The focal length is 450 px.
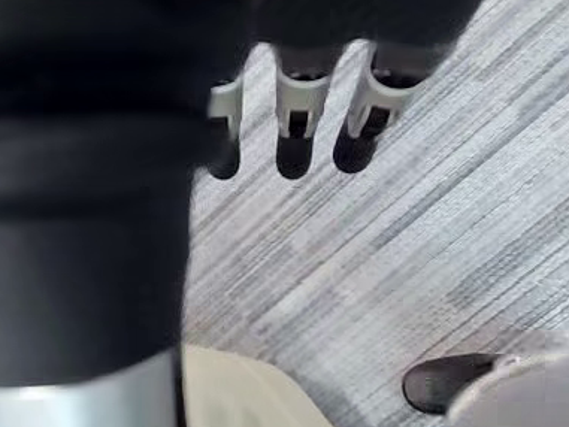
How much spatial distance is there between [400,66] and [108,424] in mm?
87

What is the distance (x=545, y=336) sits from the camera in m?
0.552

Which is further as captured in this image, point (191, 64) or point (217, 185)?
point (217, 185)

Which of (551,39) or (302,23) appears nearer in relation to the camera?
(302,23)

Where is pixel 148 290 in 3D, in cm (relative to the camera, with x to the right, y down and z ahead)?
(-1.9, 1.1, 6.0)

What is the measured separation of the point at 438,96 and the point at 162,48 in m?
0.704

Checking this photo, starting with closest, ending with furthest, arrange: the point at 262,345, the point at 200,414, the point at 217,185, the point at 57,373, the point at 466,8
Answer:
the point at 57,373 < the point at 466,8 < the point at 200,414 < the point at 262,345 < the point at 217,185

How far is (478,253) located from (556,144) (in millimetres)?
170

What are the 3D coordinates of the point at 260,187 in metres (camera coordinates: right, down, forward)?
(-0.039, -0.040, 0.723)

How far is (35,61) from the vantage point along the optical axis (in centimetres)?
4.7

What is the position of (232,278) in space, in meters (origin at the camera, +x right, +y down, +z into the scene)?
(-0.079, 0.099, 0.675)

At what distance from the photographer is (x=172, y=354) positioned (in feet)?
0.212

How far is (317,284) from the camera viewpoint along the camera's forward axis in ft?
2.100

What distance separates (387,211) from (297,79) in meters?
0.528

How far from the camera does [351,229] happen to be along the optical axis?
25.99 inches

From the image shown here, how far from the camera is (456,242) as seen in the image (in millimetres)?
618

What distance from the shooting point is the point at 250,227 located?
2.300 ft

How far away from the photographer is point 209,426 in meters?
0.236

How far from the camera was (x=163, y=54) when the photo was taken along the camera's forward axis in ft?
0.173

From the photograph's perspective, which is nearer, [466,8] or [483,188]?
[466,8]

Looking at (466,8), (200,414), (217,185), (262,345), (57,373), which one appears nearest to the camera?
(57,373)

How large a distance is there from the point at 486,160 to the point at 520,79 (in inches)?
4.83
